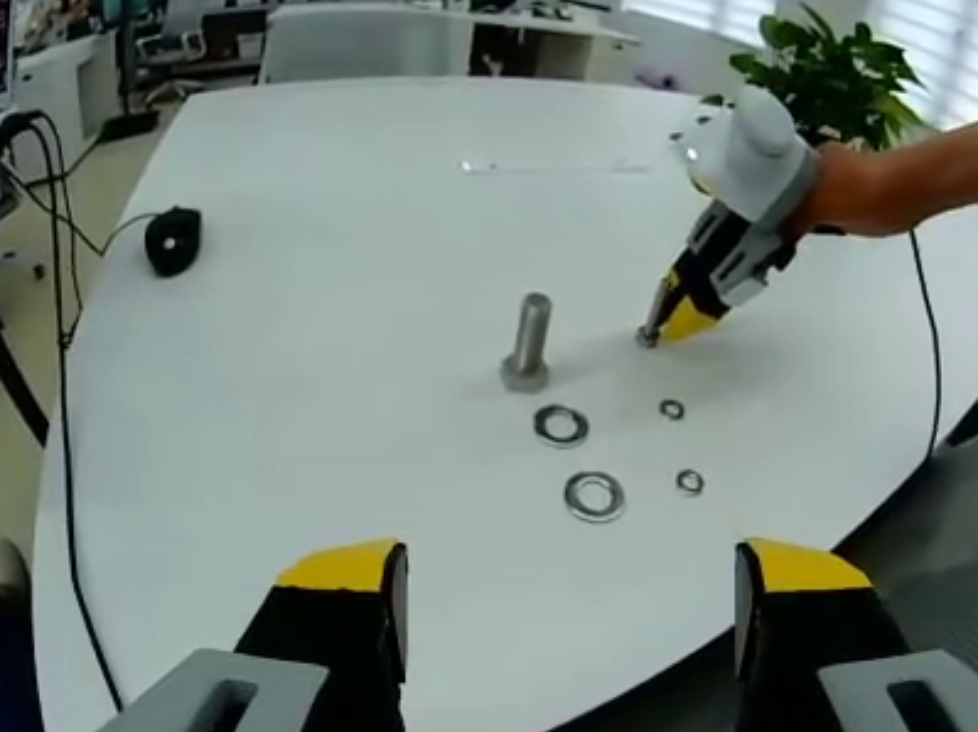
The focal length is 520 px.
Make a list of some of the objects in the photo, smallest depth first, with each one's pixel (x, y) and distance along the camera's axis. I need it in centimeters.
- small metal nut: [559, 426], 33.8 cm
- large silver bolt: [524, 369], 35.4 cm
- black computer mouse: [173, 241], 37.5 cm
- green potted plant: [841, 89], 86.0 cm

